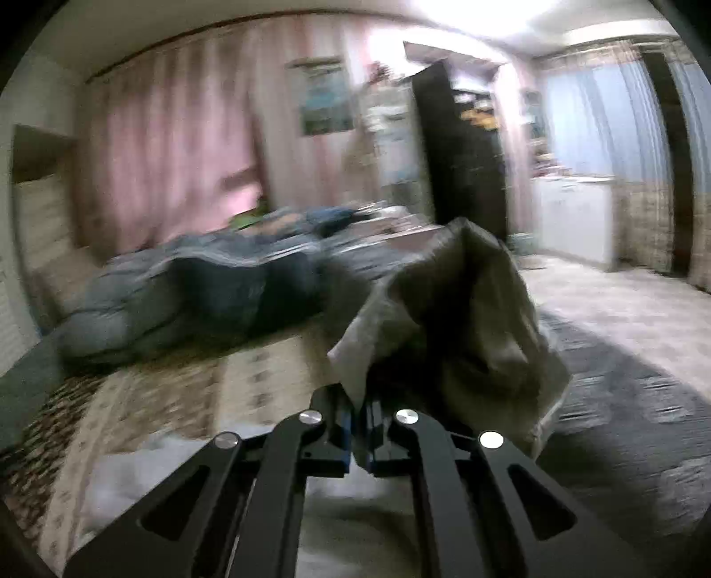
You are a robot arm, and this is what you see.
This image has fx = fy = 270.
| more remote of the dark cabinet at x=462, y=156 and the white cupboard at x=573, y=218 | The white cupboard. |
| the point at x=356, y=165 distance to camera | 189 cm. |
| dist the point at x=479, y=84 to the point at x=189, y=315 | 330 cm. |
| the point at x=363, y=246/the point at x=506, y=83 closer to camera | The point at x=363, y=246. |
